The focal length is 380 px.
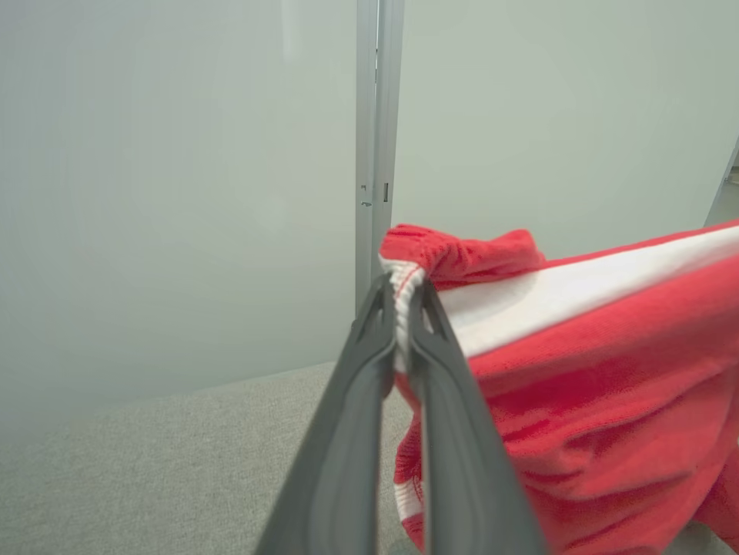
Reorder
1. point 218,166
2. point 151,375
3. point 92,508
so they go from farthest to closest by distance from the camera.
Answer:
point 151,375 > point 218,166 > point 92,508

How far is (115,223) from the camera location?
50.7 centimetres

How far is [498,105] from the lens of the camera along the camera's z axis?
0.616 metres

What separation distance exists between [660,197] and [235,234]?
3.047ft

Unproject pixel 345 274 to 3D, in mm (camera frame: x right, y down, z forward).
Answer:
(-41, -5, 656)

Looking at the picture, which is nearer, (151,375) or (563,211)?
(151,375)

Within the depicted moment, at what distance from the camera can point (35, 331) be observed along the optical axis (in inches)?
20.78

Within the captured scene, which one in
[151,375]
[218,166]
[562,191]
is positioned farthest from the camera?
[562,191]

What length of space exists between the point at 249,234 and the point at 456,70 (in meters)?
0.409

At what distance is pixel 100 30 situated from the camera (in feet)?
1.347

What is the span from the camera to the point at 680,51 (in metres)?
0.674

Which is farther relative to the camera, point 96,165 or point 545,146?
point 545,146

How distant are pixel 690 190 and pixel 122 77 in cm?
115.8

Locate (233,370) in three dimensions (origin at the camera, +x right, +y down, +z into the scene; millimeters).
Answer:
(-233, 159, 661)

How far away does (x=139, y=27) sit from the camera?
1.377 feet

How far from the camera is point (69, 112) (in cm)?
43.9

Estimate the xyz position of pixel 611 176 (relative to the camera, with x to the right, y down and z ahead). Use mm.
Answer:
(516, -214, 759)

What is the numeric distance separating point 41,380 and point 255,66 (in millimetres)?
546

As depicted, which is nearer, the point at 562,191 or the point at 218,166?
the point at 218,166

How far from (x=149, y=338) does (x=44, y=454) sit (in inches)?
11.75

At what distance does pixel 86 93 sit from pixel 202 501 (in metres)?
0.461

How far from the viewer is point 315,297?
25.81 inches

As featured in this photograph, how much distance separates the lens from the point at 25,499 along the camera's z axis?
26.8 cm
